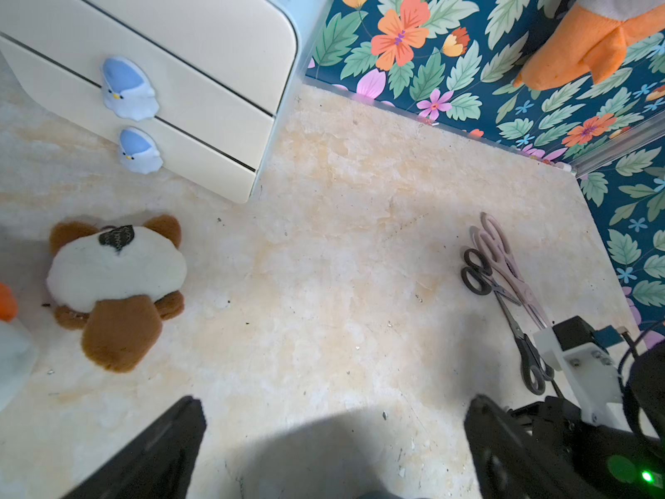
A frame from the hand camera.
depth of point [336, 21]:
13.2 inches
depth reading for point [56, 334]:
7.3 inches
direct distance the brown-and-white plush bear at [114, 284]–point [227, 304]:
3.1 inches
